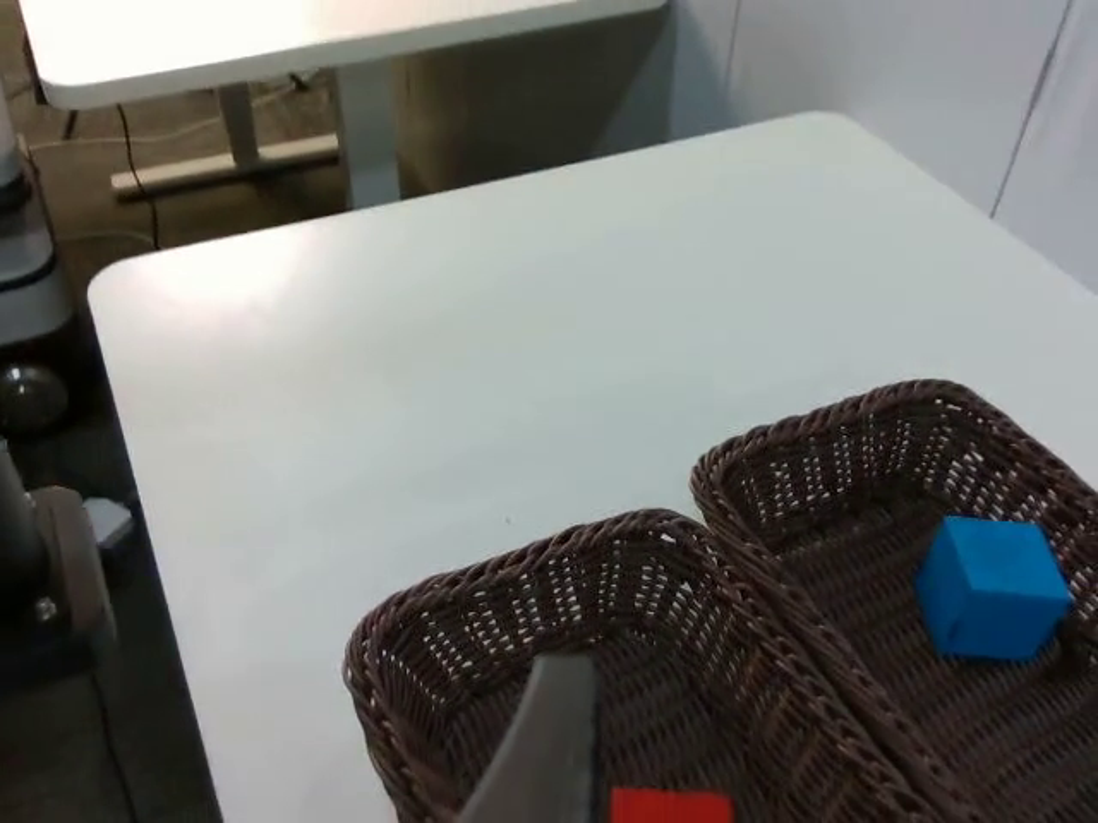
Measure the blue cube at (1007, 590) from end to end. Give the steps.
True size ~ 7.4 cm
Edges: (916, 582), (1070, 596)
Size in the image = sqrt((1070 - 916)**2 + (596 - 582)**2) = 155 px
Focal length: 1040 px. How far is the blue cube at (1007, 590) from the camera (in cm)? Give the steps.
Depth = focal length * true size / size in the image = 1040 * 7.4 / 155 = 49.7 cm
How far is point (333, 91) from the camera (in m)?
1.177
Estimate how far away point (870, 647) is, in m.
0.537
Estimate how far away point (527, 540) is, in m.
0.602
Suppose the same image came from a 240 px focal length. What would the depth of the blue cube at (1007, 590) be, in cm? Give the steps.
Depth = focal length * true size / size in the image = 240 * 7.4 / 155 = 11.5 cm
